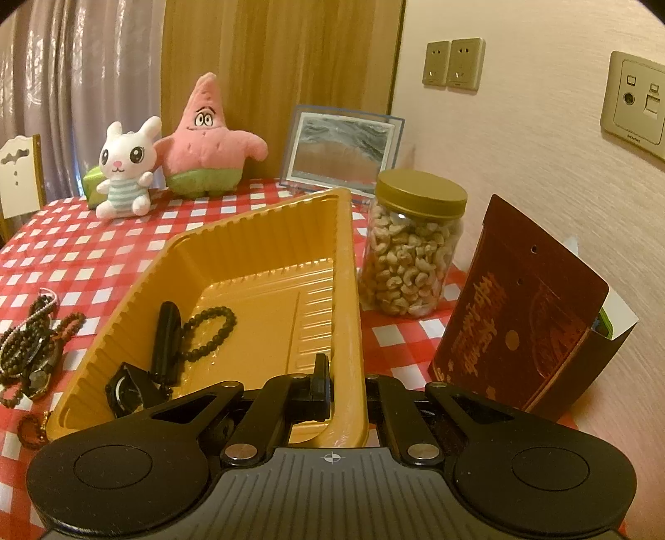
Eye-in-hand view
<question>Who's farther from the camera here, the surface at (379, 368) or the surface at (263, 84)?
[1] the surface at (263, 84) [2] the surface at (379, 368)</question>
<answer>1</answer>
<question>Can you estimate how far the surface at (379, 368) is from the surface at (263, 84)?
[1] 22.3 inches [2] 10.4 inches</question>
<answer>1</answer>
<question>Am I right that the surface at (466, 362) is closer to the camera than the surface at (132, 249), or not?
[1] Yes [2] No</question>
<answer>1</answer>
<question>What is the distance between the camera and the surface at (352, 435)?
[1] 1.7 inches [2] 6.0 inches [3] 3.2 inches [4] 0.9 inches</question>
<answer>3</answer>
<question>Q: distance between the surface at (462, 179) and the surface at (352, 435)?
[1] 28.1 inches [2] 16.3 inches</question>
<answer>2</answer>
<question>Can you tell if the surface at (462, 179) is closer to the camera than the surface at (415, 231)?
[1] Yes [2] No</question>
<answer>2</answer>
